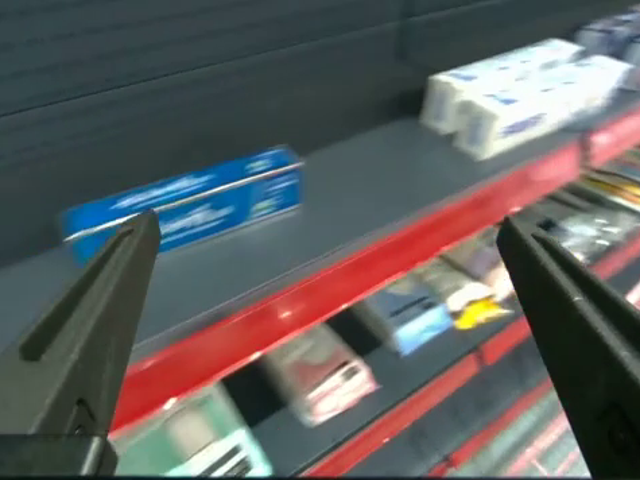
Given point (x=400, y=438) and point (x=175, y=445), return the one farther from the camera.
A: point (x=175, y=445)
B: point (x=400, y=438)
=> B
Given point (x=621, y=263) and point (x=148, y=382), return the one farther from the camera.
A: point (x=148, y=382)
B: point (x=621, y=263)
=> B
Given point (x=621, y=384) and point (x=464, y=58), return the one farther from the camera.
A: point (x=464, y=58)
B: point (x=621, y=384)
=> A
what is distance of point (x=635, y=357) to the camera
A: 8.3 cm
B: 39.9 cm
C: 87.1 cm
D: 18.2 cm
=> A
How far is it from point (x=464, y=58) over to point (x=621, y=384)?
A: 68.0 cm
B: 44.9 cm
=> A
